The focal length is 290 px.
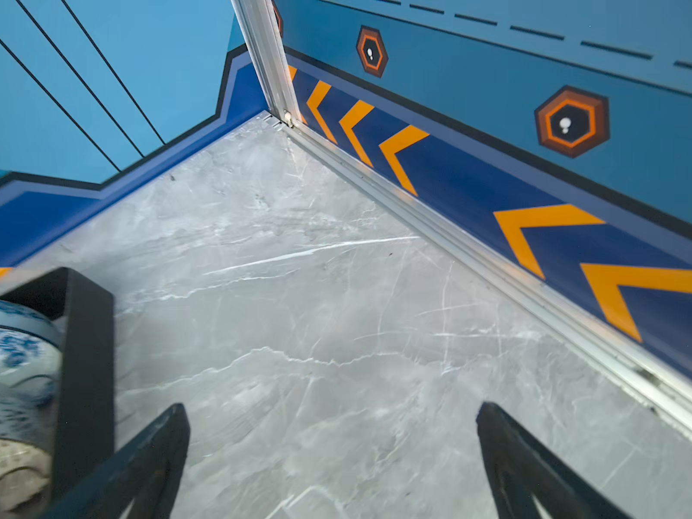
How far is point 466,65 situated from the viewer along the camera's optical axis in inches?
9.29

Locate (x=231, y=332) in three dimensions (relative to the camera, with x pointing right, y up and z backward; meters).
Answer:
(-0.109, -0.064, -0.271)

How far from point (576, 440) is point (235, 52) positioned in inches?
22.10

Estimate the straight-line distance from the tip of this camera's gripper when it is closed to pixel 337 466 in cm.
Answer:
14.5

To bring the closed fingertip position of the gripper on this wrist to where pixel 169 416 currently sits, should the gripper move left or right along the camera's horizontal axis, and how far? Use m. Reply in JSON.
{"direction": "left", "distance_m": 0.046}

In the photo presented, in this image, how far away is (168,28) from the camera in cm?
35.8

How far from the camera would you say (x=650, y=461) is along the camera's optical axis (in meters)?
0.194

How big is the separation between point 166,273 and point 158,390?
0.120 metres

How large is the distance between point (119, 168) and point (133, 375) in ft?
0.986

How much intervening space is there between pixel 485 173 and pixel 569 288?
0.130m

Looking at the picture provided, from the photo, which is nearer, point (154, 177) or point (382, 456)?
point (382, 456)

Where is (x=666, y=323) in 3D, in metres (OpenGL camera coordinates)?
(0.246, -0.046, -0.238)

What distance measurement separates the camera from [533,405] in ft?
0.706

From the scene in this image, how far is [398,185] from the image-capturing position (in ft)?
1.327

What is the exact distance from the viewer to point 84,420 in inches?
8.04

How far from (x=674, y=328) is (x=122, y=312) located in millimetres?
491

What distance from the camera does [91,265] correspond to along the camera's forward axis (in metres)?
0.340

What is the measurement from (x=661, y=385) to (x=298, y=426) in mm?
281

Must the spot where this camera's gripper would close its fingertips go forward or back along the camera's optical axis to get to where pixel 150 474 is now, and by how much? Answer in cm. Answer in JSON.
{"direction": "back", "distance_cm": 2.1}

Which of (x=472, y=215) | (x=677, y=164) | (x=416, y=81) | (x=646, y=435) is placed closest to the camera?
(x=677, y=164)

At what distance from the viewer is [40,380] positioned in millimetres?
249

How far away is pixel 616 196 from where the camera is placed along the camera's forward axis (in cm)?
21.2

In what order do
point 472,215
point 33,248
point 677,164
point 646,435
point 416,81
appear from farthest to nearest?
point 33,248, point 472,215, point 416,81, point 646,435, point 677,164

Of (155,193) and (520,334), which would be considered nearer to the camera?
(520,334)

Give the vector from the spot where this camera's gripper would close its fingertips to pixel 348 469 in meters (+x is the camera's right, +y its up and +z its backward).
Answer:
(0.007, -0.090, -0.112)

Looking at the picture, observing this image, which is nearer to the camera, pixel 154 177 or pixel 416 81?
pixel 416 81

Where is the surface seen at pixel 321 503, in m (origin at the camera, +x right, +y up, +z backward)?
(-0.017, -0.154, -0.200)
